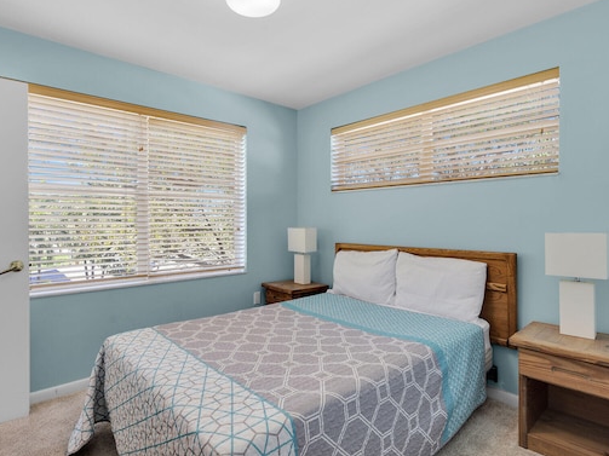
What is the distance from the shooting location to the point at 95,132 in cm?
273

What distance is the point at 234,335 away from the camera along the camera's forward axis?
83.1 inches

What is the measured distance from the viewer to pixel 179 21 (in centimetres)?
225

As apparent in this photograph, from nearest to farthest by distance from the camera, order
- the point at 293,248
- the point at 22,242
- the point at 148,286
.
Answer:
the point at 22,242
the point at 148,286
the point at 293,248

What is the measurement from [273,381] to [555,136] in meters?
2.28

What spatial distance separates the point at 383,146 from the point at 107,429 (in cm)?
298

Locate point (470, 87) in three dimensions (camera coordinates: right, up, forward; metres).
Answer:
(1.23, 1.04, 2.68)

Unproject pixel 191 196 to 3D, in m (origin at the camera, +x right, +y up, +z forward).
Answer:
(-1.06, 0.30, 3.30)

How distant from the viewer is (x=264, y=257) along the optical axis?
3811mm

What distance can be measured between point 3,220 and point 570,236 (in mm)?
3331

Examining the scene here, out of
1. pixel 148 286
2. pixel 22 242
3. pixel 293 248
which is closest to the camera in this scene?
pixel 22 242

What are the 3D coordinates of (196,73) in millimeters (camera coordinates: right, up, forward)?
(-941, 1349, 3063)

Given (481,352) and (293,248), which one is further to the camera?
(293,248)

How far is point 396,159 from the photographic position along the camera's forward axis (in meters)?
3.19

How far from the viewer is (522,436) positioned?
2.04 metres

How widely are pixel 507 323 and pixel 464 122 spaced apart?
1483 millimetres

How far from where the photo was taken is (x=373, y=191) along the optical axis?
11.0ft

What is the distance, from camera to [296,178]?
410 cm

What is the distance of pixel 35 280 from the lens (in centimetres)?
249

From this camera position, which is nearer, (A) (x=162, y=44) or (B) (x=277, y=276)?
(A) (x=162, y=44)

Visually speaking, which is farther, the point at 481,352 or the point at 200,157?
the point at 200,157

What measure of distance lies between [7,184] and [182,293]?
1.53 m

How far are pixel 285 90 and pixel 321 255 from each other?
175 cm
